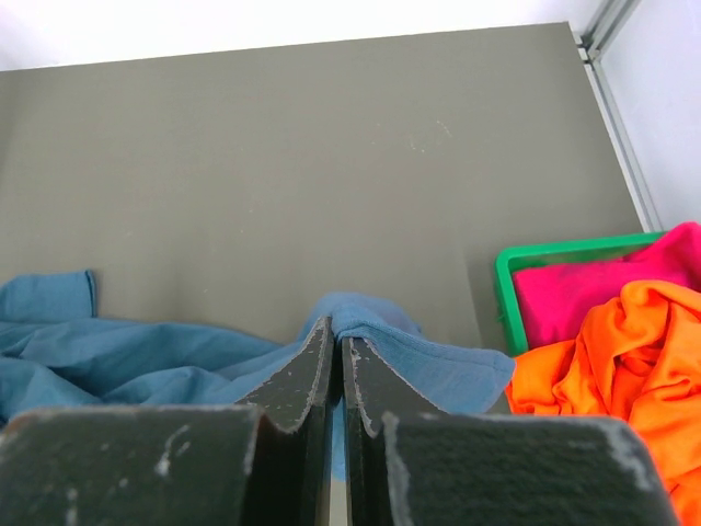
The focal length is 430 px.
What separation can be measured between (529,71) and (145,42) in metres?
0.52

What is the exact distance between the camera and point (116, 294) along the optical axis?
48.2 centimetres

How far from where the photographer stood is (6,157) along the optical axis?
1.787 feet

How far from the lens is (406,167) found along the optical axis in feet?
1.73

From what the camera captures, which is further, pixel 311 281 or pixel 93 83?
pixel 93 83

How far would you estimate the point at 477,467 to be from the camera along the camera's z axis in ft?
0.10

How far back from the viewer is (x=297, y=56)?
0.59 meters

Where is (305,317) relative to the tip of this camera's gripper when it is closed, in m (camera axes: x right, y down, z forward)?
(-0.046, 0.035, 0.320)

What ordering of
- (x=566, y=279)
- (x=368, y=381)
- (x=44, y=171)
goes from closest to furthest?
(x=368, y=381)
(x=566, y=279)
(x=44, y=171)

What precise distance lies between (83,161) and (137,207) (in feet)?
0.34

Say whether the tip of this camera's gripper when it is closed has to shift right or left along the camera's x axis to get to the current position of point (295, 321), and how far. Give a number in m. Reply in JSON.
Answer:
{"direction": "left", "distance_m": 0.056}

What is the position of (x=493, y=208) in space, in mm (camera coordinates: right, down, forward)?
(170, -69, 508)

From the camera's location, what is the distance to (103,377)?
409mm

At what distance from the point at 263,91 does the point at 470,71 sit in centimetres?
28.0

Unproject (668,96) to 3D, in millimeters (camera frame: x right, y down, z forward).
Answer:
(388, -207, 517)

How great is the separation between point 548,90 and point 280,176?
37.2cm

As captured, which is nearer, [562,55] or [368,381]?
[368,381]

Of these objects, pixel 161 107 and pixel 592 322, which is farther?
pixel 161 107

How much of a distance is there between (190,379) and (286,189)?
0.25 metres

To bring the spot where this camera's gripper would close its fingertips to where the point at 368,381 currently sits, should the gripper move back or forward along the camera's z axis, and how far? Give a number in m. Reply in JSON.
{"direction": "back", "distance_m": 0.059}

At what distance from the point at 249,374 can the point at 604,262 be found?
37.8cm

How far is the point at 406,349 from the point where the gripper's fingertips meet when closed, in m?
0.03

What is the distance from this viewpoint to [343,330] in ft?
0.42

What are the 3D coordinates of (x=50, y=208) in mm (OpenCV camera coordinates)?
(-366, -71, 519)

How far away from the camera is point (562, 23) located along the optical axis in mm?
603

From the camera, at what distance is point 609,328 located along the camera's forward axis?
332mm

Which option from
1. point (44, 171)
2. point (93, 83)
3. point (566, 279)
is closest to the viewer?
point (566, 279)
